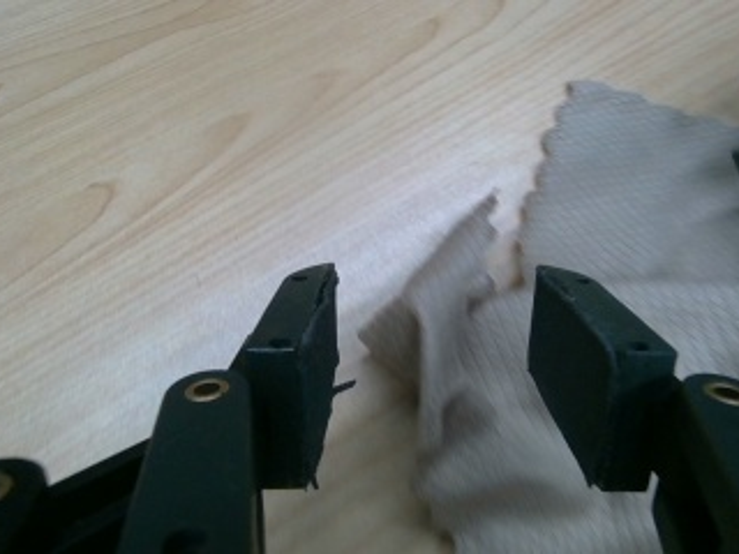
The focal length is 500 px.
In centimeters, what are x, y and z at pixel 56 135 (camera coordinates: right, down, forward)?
(-10.8, -4.9, 17.7)

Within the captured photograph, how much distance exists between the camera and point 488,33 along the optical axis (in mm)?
192

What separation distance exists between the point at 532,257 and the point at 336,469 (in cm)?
8.5

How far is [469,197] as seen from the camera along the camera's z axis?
0.537 ft

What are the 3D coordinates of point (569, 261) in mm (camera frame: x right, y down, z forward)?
(62, -5, 154)

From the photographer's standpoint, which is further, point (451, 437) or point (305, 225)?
point (305, 225)

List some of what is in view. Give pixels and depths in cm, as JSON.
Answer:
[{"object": "cloth", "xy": [451, 289], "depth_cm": 12.5}]

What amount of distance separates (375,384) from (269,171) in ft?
0.260

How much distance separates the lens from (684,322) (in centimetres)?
11.4

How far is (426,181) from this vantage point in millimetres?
166

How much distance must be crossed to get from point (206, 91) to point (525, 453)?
15.9 centimetres

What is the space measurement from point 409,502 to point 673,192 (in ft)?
0.425

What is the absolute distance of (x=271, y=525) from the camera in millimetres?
127

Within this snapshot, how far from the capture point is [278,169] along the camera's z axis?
16.9 cm

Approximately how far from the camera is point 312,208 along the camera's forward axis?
16.3 cm

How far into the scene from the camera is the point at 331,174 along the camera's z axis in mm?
168

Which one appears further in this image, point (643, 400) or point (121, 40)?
point (121, 40)

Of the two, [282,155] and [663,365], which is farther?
[282,155]
